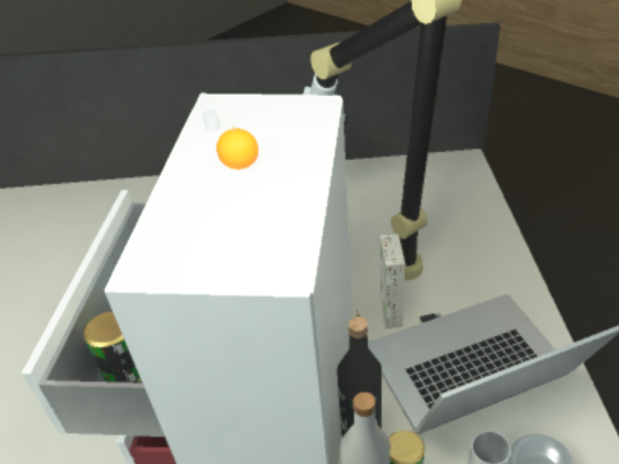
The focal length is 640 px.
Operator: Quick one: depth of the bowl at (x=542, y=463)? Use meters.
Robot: Roughly 1.09 m
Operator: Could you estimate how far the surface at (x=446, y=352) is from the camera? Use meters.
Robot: Roughly 1.29 m
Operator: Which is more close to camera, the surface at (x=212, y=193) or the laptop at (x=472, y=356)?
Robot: The surface at (x=212, y=193)
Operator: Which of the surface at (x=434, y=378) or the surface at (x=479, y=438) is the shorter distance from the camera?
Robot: The surface at (x=479, y=438)
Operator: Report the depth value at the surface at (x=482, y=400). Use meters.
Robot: Roughly 1.12 m
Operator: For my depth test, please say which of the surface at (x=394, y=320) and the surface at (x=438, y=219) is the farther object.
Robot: The surface at (x=438, y=219)
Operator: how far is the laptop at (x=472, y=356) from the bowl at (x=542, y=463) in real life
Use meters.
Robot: Roughly 0.26 m
